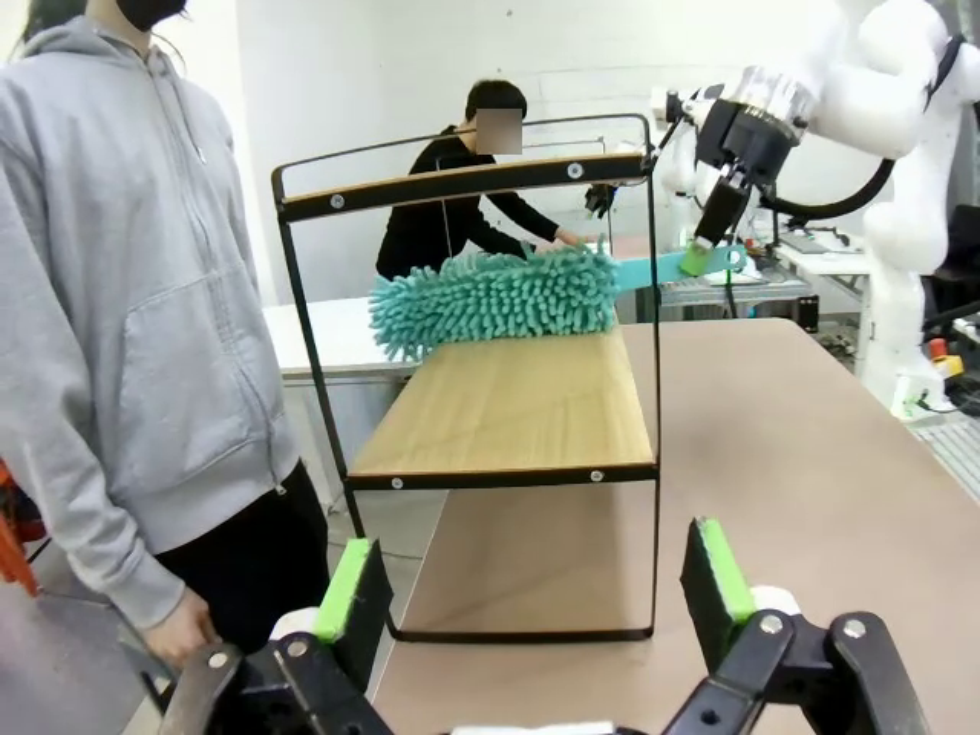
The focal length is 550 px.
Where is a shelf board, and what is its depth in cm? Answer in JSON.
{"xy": [506, 409], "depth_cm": 42.4}
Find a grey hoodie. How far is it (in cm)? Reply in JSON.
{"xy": [144, 429], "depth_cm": 43.9}
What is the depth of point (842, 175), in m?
2.899
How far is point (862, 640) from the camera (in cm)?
8.3
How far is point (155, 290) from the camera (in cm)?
44.2
